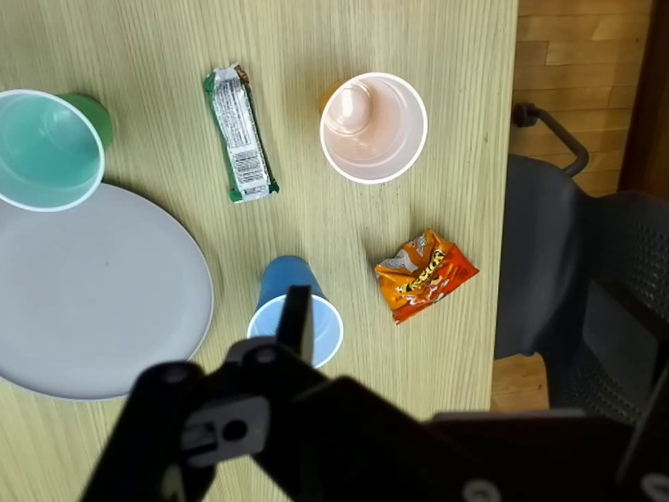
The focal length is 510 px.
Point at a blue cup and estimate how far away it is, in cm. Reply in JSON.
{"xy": [331, 327], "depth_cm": 52.2}
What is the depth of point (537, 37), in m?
1.278
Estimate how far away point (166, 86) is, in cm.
49.8
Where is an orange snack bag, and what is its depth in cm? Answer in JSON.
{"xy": [426, 275], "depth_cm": 59.5}
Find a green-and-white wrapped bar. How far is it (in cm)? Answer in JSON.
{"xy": [239, 133], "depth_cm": 50.2}
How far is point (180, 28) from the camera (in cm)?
47.9
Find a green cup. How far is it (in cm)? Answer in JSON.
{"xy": [37, 149], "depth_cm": 44.9}
